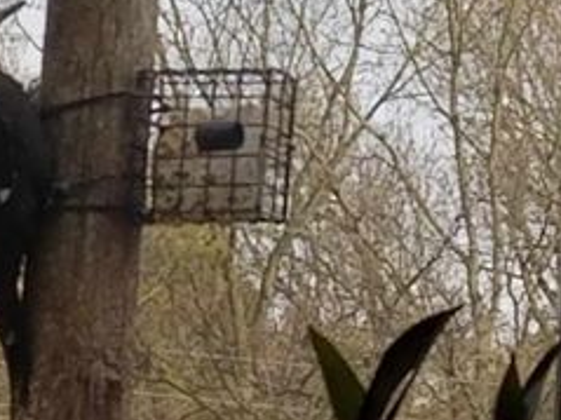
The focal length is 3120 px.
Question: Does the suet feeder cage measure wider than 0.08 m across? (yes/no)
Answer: yes

